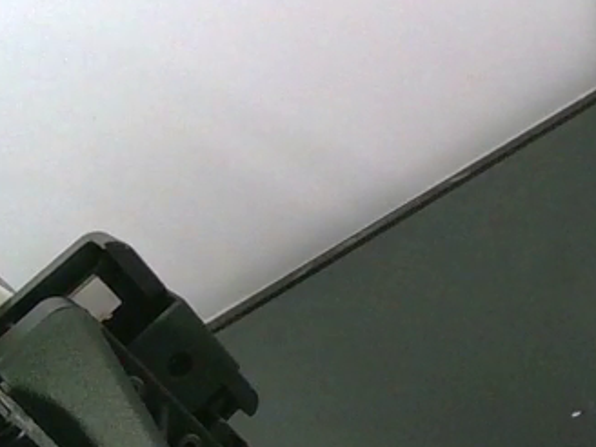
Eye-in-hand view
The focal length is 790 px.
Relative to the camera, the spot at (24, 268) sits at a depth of 67.9 centimeters.
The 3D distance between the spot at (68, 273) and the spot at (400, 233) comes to 57.5 centimeters.
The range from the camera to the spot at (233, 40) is 67.8 centimeters.
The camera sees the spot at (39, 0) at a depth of 59.6 centimeters.
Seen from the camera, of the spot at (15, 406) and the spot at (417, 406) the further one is the spot at (417, 406).
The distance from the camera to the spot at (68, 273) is 18.6 centimeters.
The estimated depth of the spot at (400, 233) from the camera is 74.0 centimeters.
